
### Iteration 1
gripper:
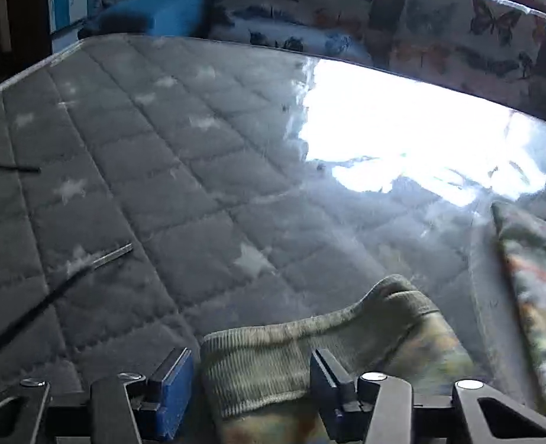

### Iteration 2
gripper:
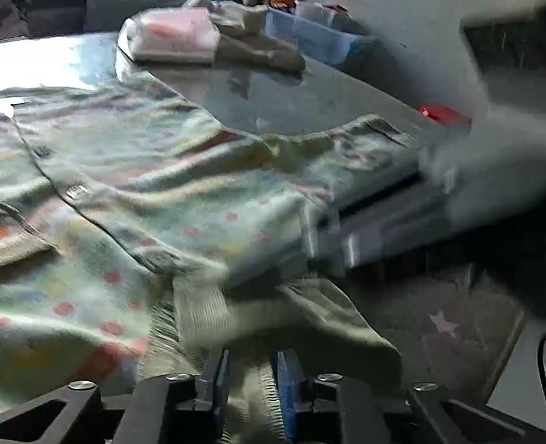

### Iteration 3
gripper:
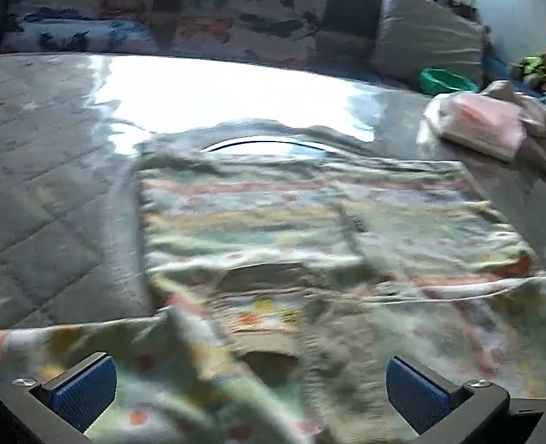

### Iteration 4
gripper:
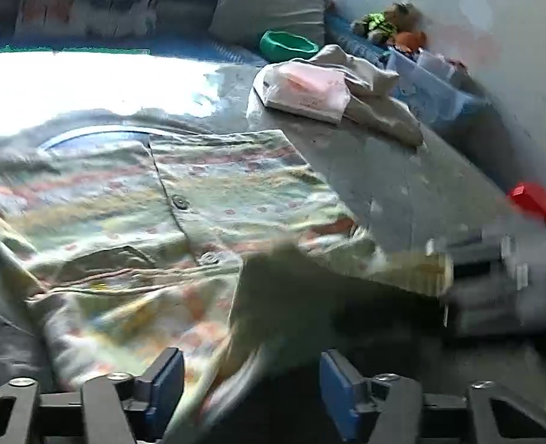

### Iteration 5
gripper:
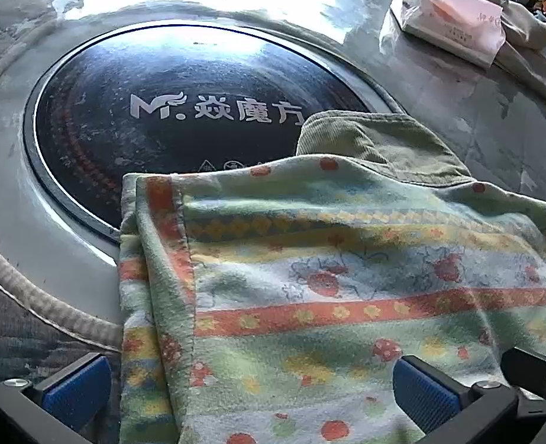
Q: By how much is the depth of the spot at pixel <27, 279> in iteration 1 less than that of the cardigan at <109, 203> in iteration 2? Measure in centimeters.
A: 7.3 cm
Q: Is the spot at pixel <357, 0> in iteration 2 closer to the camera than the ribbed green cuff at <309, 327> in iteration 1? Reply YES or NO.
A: NO
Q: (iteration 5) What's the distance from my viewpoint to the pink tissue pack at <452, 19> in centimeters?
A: 43.0 cm
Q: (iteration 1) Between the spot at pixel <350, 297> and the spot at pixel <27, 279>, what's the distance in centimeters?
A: 16.0 cm
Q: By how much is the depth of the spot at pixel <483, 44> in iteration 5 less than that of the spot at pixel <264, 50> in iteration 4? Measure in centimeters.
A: 138.0 cm
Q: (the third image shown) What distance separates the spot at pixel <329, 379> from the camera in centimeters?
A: 21.2 cm
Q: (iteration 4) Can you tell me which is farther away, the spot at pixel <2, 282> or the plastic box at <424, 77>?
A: the plastic box at <424, 77>
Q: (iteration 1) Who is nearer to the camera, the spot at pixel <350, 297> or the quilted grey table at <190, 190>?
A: the spot at pixel <350, 297>
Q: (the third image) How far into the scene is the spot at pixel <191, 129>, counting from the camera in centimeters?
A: 41.6 cm
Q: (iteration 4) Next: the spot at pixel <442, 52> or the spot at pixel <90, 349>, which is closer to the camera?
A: the spot at pixel <90, 349>
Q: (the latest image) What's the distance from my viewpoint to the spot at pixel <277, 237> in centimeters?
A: 19.1 cm
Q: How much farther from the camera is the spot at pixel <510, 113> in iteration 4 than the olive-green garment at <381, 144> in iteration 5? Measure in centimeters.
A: 139.2 cm
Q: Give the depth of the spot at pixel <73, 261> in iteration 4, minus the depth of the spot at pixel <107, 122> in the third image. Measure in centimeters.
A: -11.6 cm
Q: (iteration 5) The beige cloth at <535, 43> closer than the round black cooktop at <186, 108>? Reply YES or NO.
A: NO
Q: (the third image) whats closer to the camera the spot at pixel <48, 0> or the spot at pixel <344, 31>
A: the spot at pixel <48, 0>
